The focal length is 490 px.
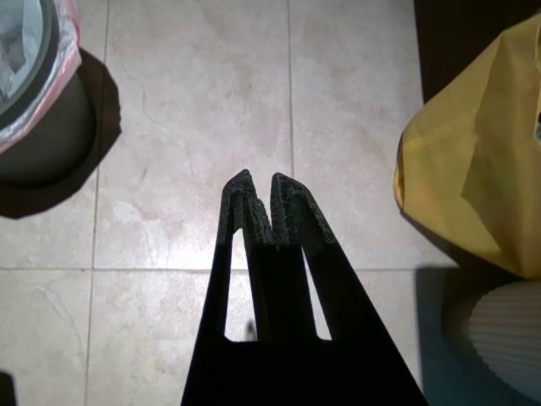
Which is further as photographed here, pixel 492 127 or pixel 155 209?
pixel 155 209

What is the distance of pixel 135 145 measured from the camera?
0.76 m

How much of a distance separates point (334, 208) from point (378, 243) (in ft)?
0.28

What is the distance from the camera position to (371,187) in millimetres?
777

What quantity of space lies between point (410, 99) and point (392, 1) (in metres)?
0.17

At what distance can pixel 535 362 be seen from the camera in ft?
1.71

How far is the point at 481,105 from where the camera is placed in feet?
1.91

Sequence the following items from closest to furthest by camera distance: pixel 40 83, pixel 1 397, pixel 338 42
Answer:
pixel 40 83, pixel 1 397, pixel 338 42

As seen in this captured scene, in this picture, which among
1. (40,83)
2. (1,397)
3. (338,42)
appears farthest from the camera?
(338,42)

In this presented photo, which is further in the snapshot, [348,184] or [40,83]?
[348,184]

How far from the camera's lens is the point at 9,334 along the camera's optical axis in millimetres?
689

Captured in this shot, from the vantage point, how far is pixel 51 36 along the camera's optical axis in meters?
0.51

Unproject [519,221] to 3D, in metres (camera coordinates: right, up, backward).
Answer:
(0.286, -0.021, -0.589)

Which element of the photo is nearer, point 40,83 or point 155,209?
point 40,83

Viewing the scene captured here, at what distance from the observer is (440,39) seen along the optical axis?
2.700 feet

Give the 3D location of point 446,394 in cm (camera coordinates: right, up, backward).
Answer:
(25.1, -27.6, -72.0)

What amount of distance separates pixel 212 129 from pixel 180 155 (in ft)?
0.22

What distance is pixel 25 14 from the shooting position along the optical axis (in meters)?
0.53

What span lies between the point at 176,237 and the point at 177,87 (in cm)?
24.2

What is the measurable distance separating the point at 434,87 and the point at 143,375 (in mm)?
634

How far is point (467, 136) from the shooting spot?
0.62 m

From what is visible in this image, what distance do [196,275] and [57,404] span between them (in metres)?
0.27

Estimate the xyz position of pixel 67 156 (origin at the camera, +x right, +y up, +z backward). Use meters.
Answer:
(-0.300, 0.068, -0.698)
